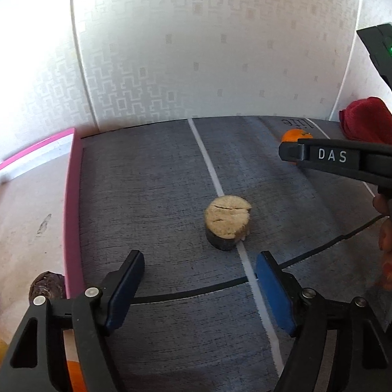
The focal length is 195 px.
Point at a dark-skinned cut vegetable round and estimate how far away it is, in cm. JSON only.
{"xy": [227, 222], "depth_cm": 12.3}
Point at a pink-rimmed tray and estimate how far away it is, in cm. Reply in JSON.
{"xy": [71, 208], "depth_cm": 13.1}
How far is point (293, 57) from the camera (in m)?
0.187
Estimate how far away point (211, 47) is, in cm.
17.1
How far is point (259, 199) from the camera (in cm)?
16.1
